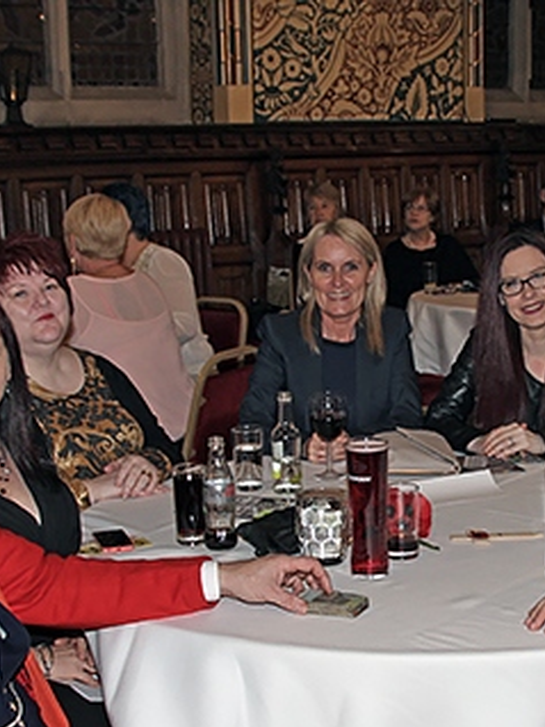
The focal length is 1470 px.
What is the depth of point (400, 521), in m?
2.723
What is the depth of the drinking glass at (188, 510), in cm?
279.1
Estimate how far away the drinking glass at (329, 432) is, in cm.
342.4
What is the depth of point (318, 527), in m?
2.676
